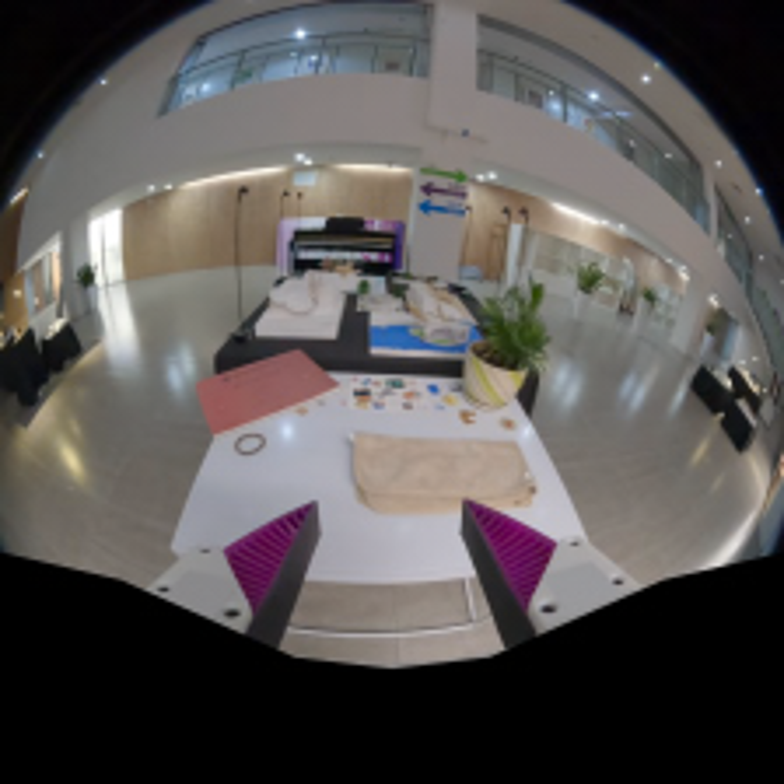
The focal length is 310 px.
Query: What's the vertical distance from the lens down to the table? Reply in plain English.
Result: The camera is at 0.491 metres.
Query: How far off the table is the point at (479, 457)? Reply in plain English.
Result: It's 0.020 metres up.
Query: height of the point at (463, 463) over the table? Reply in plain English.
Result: Its height is 0.019 metres.
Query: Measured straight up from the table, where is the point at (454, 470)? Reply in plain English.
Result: It's 0.015 metres up.
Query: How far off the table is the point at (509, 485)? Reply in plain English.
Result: Its height is 0.022 metres.
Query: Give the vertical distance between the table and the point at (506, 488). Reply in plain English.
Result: It's 0.023 metres up.
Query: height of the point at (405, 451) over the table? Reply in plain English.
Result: Its height is 0.017 metres.
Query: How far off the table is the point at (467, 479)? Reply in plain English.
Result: It's 0.018 metres up.
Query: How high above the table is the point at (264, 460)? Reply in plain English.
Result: It's 0.000 metres up.
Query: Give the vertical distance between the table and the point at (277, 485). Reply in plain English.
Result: Its height is 0.000 metres.
